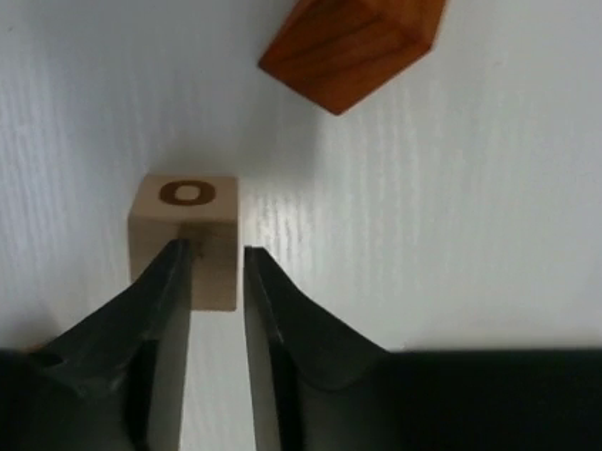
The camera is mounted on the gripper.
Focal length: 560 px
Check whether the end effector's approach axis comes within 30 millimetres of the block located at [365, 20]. No.
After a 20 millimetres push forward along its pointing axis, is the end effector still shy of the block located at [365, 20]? Yes.
